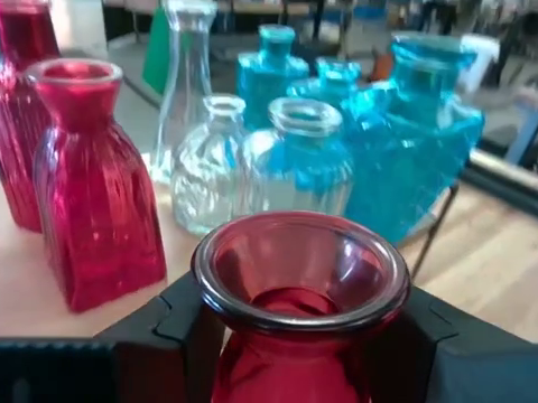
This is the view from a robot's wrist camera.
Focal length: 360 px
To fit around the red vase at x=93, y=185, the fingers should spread 5.0 cm.
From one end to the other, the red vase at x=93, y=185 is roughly 11.5 cm.
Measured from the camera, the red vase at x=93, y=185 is 16.0 cm away.
